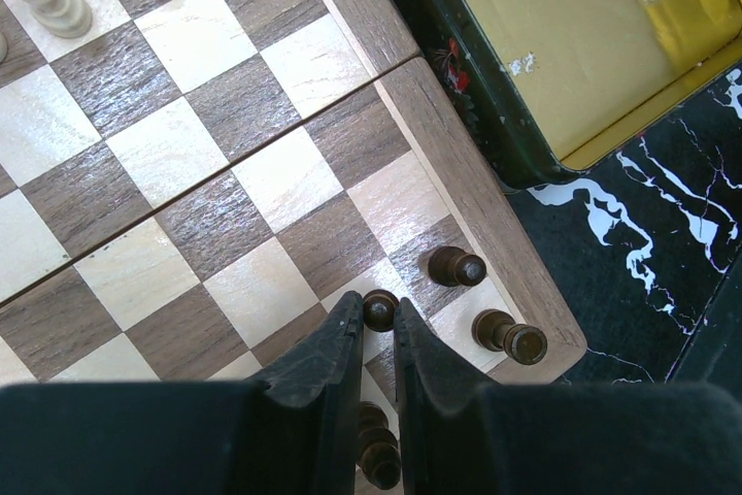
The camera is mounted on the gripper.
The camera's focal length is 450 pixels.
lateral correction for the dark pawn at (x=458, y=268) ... Right 0.03 m.
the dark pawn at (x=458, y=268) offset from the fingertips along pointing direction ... 0.01 m.
